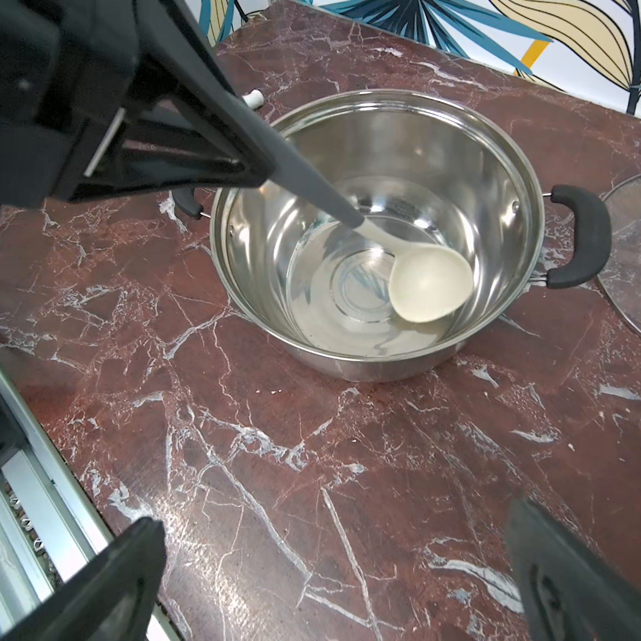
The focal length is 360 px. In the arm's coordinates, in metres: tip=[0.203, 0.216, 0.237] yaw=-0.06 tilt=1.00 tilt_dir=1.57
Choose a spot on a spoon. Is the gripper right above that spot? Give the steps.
Spoon: at (430, 276)
Going straight down, the gripper lands at: (358, 535)
Offset right in the picture ≈ 0.073 m
Offset up in the picture ≈ 0.196 m
Picture right, in the arm's axes = (cos(yaw), sin(yaw)) = (cos(-0.06), sin(-0.06)) = (0.998, -0.060)
Picture up, in the arm's axes = (-sin(yaw), cos(yaw)) = (0.060, 0.998)
Move = offset right × picture right + offset up × picture up = 0.073 × (0.998, -0.060) + 0.196 × (0.060, 0.998) = (0.085, 0.191) m
Goal = tip + move = (0.203, 0.216) + (0.085, 0.191) = (0.288, 0.407) m
Distance to move = √(0.085² + 0.191²) = 0.209 m
Lined up (within 0.02 m)? 0.209 ≥ 0.02, so no
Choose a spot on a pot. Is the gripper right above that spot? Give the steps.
Pot: at (430, 170)
Going straight down, the gripper lands at: (358, 535)
Offset right in the picture ≈ 0.081 m
Offset up in the picture ≈ 0.295 m
Picture right, in the arm's axes = (cos(yaw), sin(yaw)) = (cos(-0.06), sin(-0.06)) = (0.998, -0.060)
Picture up, in the arm's axes = (-sin(yaw), cos(yaw)) = (0.060, 0.998)
Move = offset right × picture right + offset up × picture up = 0.081 × (0.998, -0.060) + 0.295 × (0.060, 0.998) = (0.099, 0.290) m
Goal = tip + move = (0.203, 0.216) + (0.099, 0.290) = (0.302, 0.506) m
Distance to move = √(0.099² + 0.290²) = 0.306 m
Lined up (within 0.02 m)? 0.306 ≥ 0.02, so no
